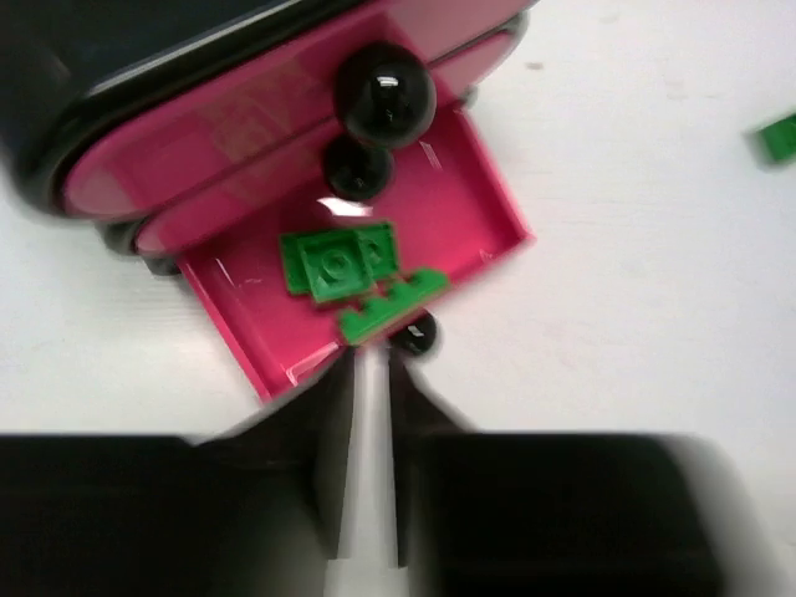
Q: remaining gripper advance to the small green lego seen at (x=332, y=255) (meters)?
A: Around 0.098 meters
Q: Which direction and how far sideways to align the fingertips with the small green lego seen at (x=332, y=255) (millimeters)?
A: Left 24 millimeters
